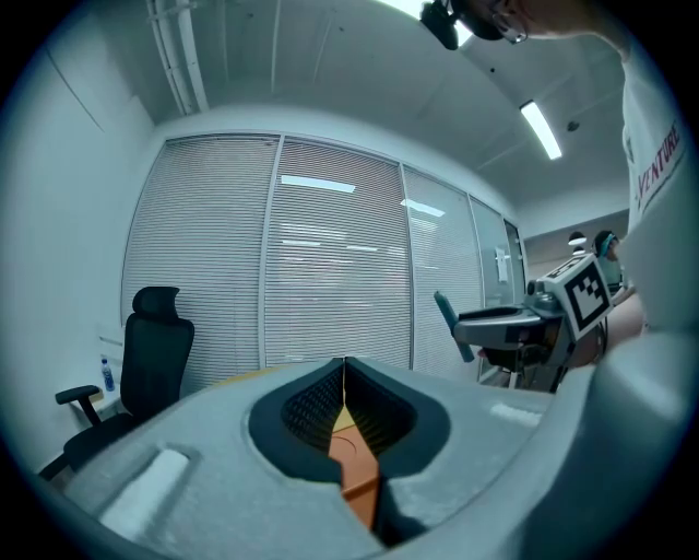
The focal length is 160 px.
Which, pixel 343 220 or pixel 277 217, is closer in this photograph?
pixel 277 217

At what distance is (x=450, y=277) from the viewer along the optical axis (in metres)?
1.452

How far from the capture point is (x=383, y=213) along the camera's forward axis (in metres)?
1.268

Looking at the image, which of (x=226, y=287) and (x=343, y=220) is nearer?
(x=226, y=287)

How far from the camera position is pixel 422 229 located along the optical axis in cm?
138.7

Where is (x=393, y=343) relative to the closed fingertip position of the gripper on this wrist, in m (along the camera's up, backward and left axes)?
(-0.443, -1.067, -0.335)

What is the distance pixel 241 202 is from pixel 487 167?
359.1 cm

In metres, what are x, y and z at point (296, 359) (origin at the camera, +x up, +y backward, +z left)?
(-0.504, -0.944, 0.323)

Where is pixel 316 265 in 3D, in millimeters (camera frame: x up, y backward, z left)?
(86, -1049, 208)

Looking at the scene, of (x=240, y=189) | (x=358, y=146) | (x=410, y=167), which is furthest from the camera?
(x=410, y=167)

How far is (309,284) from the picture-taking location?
1.022 m

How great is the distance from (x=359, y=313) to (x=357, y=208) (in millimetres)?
776

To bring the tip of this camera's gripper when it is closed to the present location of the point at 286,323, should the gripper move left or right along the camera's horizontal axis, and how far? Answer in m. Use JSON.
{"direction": "left", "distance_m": 0.384}

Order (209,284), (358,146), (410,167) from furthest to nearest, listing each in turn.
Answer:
(410,167), (358,146), (209,284)

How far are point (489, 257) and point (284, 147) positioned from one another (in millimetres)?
2582

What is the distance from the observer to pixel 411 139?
1.539 metres

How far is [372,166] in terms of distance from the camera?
129.8 cm

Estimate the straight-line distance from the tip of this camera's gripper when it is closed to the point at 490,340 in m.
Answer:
0.147

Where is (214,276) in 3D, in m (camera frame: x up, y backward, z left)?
(0.014, -0.843, 0.813)

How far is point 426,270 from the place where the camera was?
134.8cm

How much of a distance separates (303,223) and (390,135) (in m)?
1.474

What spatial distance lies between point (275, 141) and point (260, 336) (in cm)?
146.3

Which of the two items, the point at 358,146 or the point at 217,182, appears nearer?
the point at 217,182

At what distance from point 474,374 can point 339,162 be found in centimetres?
261.1

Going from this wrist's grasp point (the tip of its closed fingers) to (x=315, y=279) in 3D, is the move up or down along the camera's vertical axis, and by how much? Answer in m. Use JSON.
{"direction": "up", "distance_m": 0.047}

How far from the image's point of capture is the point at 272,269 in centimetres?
95.6

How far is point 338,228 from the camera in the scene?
44.25 inches
